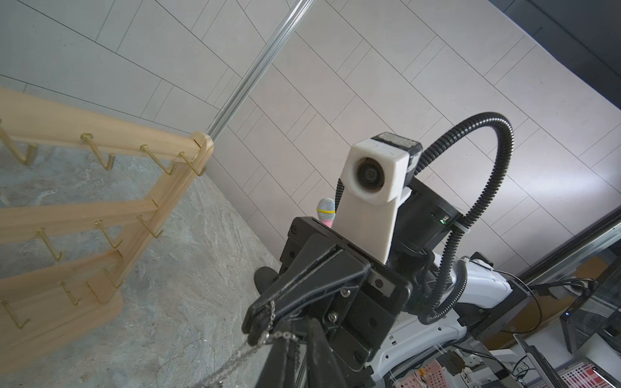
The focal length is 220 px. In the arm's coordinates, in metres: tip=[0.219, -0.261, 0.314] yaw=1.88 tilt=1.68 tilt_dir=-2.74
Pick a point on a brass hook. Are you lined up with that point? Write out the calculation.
Brass hook: at (87, 136)
Spot straight below the gripper: below the image
Gap right in the image ≈ -0.153 m
Gap up in the image ≈ 0.074 m
Image right, in the arm's axes = (cos(yaw), sin(yaw)) = (cos(1.88), sin(1.88)) = (-0.304, 0.953)
Image up, in the arm's axes = (-sin(yaw), cos(yaw)) = (-0.953, -0.304)
Move = gap right · image right + gap up · image up = -0.153 · (-0.304, 0.953) + 0.074 · (-0.953, -0.304) = (-0.024, -0.168) m
Target = tip + move = (0.219, -0.261) + (-0.024, -0.168) = (0.195, -0.429) m
Distance to move = √((-0.024)² + (-0.168)²) = 0.170 m
Lined up (within 0.02 m)? 0.170 ≥ 0.02, so no
